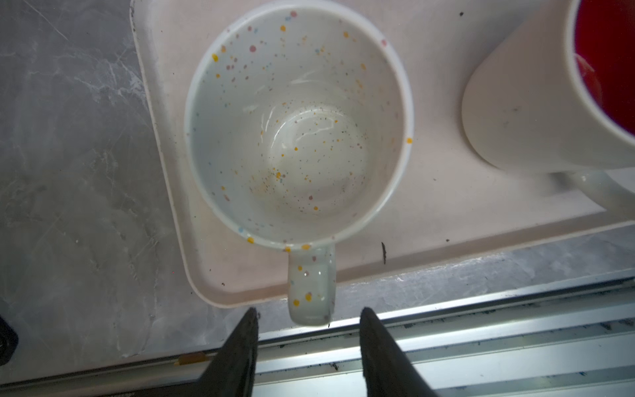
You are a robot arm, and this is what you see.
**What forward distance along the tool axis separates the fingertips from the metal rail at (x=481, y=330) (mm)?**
It's 41 mm.

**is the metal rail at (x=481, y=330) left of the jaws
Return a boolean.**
False

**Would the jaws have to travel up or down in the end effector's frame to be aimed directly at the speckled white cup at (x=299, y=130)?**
Move up.

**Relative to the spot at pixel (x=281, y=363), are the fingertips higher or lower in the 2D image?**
The fingertips are higher in the 2D image.

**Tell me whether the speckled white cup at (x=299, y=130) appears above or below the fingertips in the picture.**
The speckled white cup at (x=299, y=130) appears above the fingertips in the picture.

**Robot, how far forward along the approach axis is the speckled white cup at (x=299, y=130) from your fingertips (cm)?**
Roughly 11.6 cm ahead of the tips.

